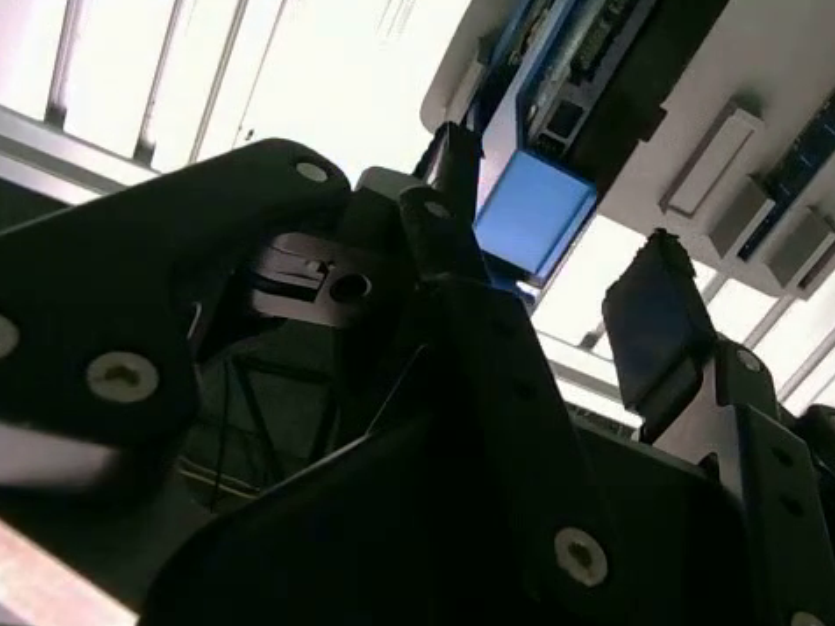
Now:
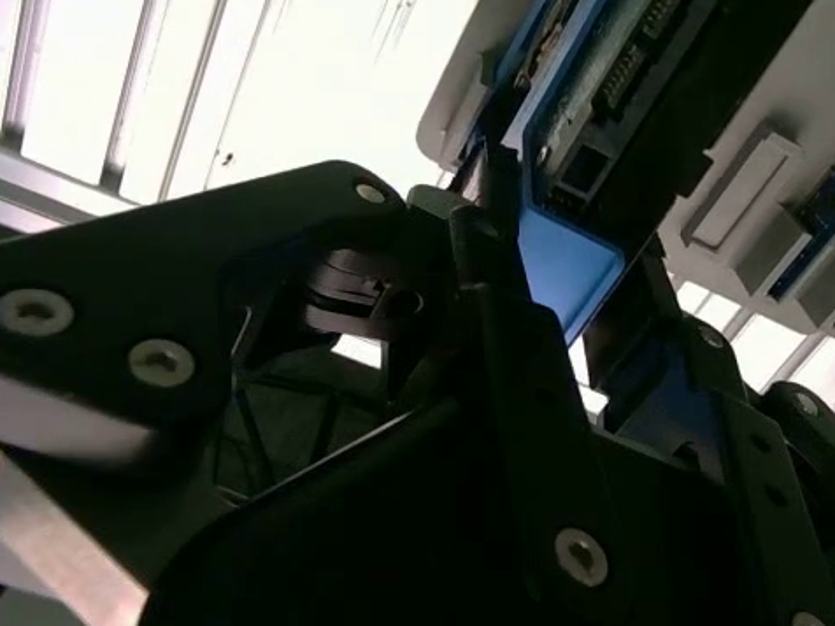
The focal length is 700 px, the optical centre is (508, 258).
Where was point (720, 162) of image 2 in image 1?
[691, 135]
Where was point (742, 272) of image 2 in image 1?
[715, 237]
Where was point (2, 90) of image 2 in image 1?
[48, 73]
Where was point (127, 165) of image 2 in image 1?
[157, 141]
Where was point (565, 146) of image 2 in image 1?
[549, 101]
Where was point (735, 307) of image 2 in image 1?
[711, 272]
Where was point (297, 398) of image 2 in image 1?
[300, 389]
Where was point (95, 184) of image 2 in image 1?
[130, 158]
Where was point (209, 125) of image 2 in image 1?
[233, 104]
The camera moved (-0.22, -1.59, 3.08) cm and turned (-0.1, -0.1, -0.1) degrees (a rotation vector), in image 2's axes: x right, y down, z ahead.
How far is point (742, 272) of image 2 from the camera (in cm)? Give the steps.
In image 1: (715, 237)
Lens distortion: small
Without the rotation = (715, 237) rotated by (0.1, 0.1, 0.1) degrees = (716, 236)
Shift in y = 236 − 272 = -36 px
Pixels from centre = 236 − 258 = -22 px
Depth = (focal length × move down − pixels from centre × move ahead) / shift = (700 × (-1.59) − (-22) × 3.08) / (-36) = (-1113 − (-67.76)) / (-36) = -1045.24 / (-36) = 29.0 cm
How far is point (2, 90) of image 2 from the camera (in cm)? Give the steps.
In image 1: (48, 73)
Lens distortion: too large to triangulate
Estimated depth ≈ 26.7 cm
